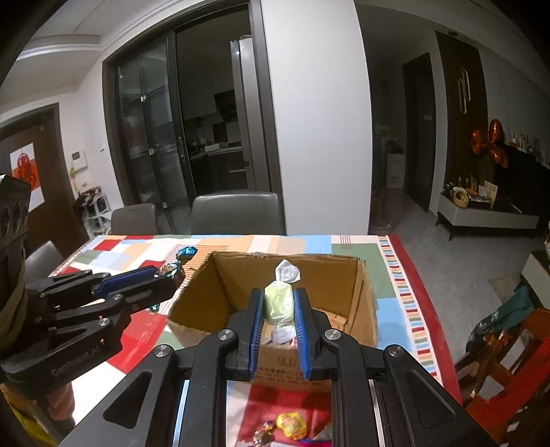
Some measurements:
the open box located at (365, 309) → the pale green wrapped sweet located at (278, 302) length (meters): 0.16
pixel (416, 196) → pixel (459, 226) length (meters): 1.03
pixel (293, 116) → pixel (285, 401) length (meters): 1.30
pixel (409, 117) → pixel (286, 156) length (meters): 2.54
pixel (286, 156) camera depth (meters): 1.25
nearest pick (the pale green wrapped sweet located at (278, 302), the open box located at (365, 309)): pale green wrapped sweet
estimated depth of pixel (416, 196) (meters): 2.58
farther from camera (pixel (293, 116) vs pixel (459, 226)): pixel (459, 226)
